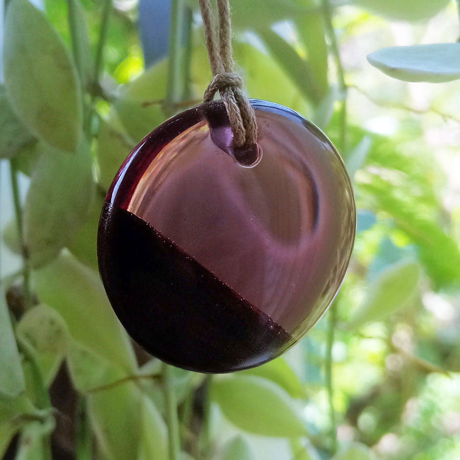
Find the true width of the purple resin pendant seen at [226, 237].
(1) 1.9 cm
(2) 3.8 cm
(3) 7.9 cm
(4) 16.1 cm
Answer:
2
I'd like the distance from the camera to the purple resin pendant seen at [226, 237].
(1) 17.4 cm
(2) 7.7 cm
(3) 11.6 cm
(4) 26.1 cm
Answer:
3
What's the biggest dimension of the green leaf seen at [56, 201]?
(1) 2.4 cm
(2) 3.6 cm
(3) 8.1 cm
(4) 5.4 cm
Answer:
1
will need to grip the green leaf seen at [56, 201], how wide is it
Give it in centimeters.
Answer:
1.1 cm.
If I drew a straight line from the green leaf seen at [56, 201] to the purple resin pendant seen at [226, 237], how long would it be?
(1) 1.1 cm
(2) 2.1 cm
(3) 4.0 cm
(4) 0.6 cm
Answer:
3
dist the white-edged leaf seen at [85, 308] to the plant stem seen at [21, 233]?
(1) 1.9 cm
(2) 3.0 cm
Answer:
1
